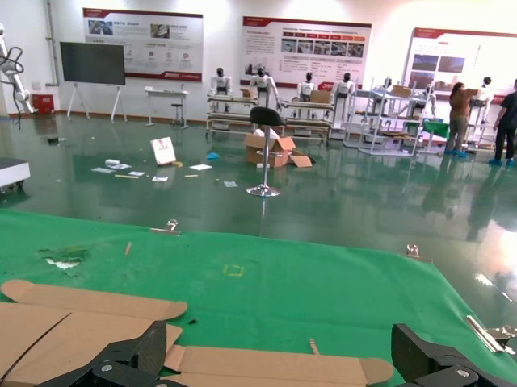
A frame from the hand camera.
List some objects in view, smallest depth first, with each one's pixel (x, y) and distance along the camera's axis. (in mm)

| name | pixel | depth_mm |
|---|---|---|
| flattened cardboard box | [199, 366] | 406 |
| open cardboard box | [94, 320] | 464 |
| open cardboard box | [279, 148] | 4000 |
| humanoid robot | [484, 101] | 4406 |
| wall poster board | [440, 58] | 4501 |
| wall poster board | [287, 49] | 4885 |
| humanoid robot | [264, 83] | 4932 |
| humanoid robot | [341, 89] | 4949 |
| metal rack | [384, 131] | 4957 |
| humanoid robot | [304, 89] | 5013 |
| wall poster board | [164, 45] | 5035 |
| humanoid robot | [220, 84] | 5119 |
| metal rack | [322, 126] | 5139 |
| metal rack | [213, 116] | 5234 |
| black display screen | [81, 62] | 5247 |
| small white desk | [182, 94] | 5344 |
| red box | [44, 104] | 5530 |

